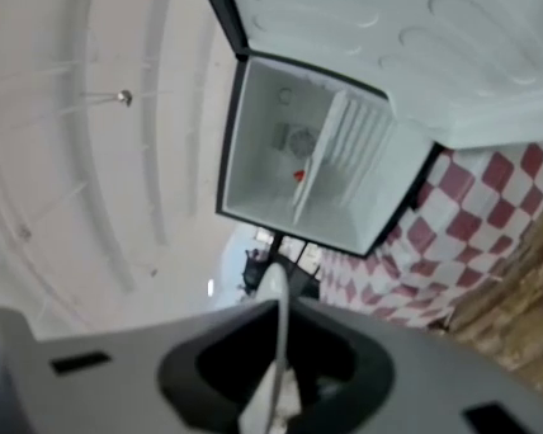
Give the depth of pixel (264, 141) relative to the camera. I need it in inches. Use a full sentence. Pixel (264, 141) appears at a camera distance of 22.9in.
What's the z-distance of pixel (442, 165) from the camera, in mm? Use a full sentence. From the viewpoint of this photo, pixel (442, 165) is 322mm away.
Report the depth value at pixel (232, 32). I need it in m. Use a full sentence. The depth of pixel (232, 32) is 0.210m.
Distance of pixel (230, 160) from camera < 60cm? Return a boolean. True
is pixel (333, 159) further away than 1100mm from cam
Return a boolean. False
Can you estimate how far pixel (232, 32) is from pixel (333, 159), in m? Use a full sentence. Measured in 3D, the distance from pixel (333, 159) to pixel (232, 32) is 0.450m.
